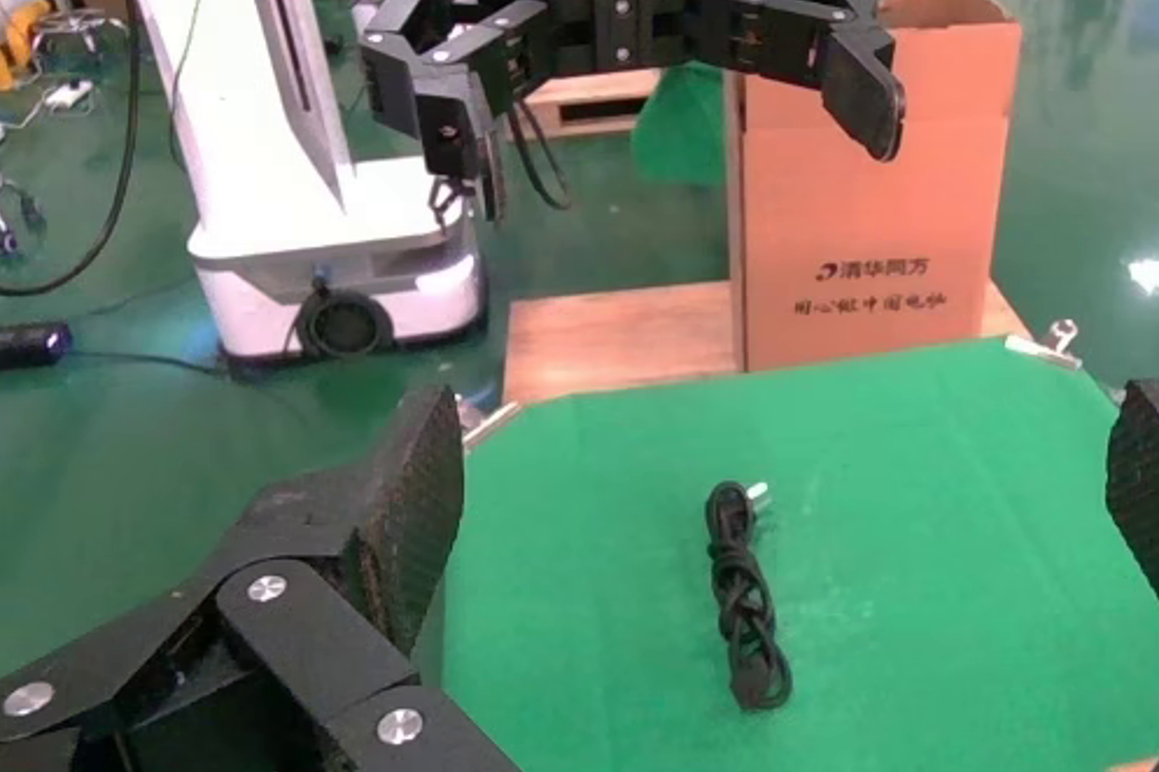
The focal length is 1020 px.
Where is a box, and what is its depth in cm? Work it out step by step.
Location: (861, 234)
Opposite edges: (740, 176), (1004, 164)
Size in pixels = sqrt((1004 - 740)^2 + (176 - 164)^2) = 264 px
Real size ≈ 40.3 cm
Distance from the camera = focal length * real size / size in pixels = 1020 * 40.3 / 264 = 155.7 cm
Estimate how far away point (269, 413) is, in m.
2.12
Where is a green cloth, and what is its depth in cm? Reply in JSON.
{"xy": [999, 677], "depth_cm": 68.0}
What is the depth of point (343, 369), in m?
2.27
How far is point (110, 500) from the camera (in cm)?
190.4
